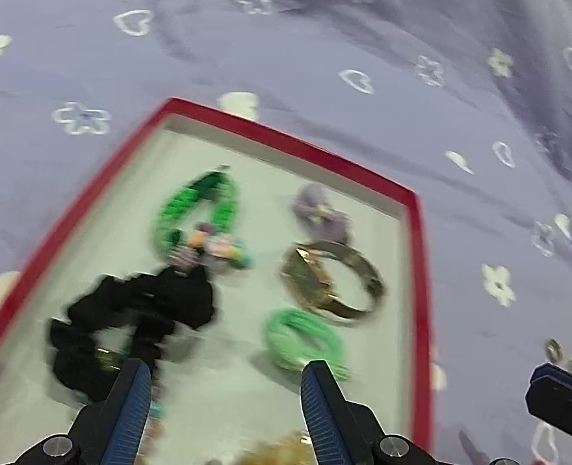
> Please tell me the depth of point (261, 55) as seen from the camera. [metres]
Maybe 0.384 m.
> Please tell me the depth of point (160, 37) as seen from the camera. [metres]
Maybe 0.345 m.
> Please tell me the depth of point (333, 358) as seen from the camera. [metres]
Maybe 0.201 m.
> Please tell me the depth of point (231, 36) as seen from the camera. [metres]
Maybe 0.377 m.
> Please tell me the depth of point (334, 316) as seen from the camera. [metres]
Maybe 0.239 m.
